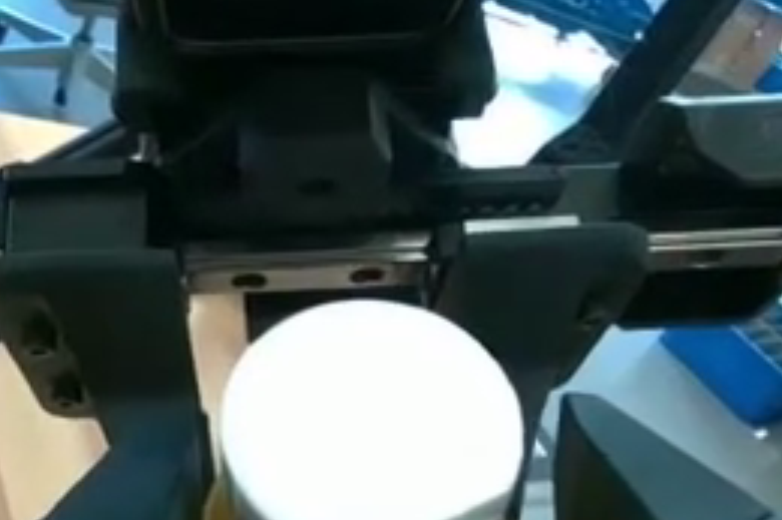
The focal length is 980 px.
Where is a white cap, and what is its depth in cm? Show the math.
Pixel: (368, 422)
Opposite edges: (224, 471), (518, 471)
Size in pixels = 518 - 224 = 294 px
Real size ≈ 2.5 cm
Distance from the camera = focal length · real size / size in pixels = 980 · 2.5 / 294 = 8.3 cm
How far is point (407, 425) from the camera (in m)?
0.085
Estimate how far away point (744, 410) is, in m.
2.882
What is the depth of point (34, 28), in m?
2.580
